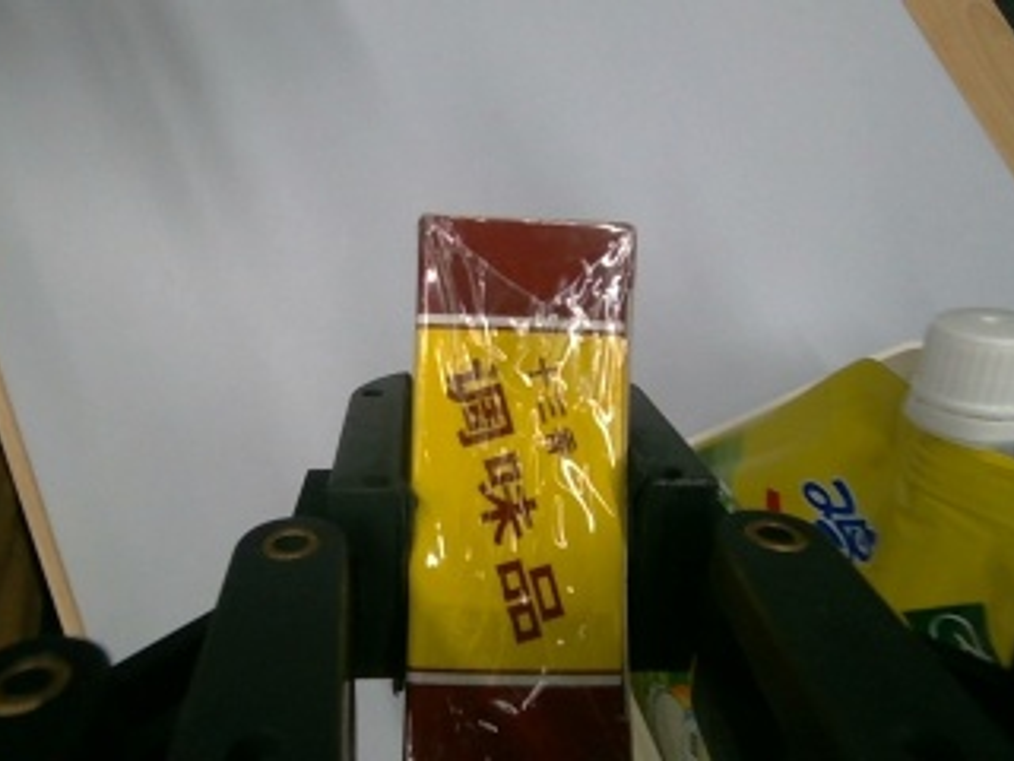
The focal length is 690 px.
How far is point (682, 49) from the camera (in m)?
0.37
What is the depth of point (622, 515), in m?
0.08
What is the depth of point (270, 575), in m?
0.07
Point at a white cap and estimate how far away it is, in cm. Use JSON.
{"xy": [987, 356], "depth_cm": 12.4}
